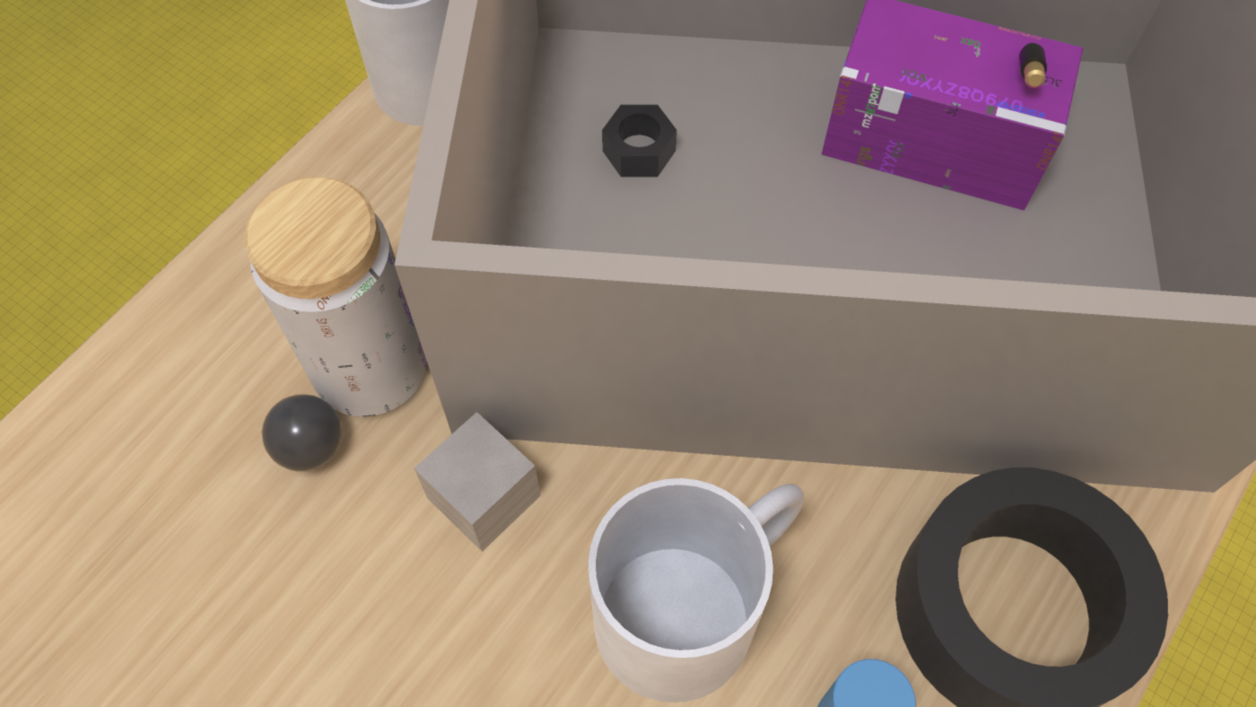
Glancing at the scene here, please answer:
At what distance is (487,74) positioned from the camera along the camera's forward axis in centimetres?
56.7

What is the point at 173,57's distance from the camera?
1.947 meters

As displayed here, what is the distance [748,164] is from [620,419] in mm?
201

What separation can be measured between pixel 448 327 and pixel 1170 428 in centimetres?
33.6

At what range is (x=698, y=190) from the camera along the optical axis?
26.81 inches

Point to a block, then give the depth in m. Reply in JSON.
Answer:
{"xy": [479, 481], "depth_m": 0.554}

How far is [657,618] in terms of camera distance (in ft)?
1.841

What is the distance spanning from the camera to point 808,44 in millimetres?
734

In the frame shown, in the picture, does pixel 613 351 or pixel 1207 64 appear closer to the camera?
pixel 613 351

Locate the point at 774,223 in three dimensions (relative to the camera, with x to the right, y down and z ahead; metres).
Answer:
(0.086, -0.076, 0.670)

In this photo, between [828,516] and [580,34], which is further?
[580,34]

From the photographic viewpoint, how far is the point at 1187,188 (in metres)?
0.624

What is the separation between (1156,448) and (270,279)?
0.422 m

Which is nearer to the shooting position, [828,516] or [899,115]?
[828,516]

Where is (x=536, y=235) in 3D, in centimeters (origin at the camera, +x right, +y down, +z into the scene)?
(-5.3, -6.9, 66.6)

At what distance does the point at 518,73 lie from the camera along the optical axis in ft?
2.197

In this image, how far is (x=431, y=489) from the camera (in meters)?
0.563

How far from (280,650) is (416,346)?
0.164 m
